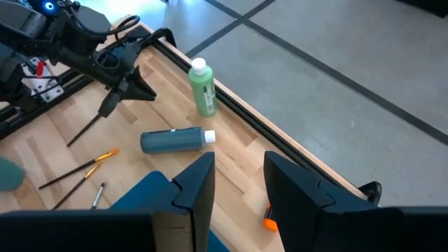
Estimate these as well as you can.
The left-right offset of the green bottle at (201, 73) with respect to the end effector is 5.5 cm to the left.
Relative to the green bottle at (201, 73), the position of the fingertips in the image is lower.
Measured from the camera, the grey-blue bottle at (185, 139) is 49.3 cm away.
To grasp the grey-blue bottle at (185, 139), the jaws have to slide left.
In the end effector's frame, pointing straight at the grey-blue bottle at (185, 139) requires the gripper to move down.
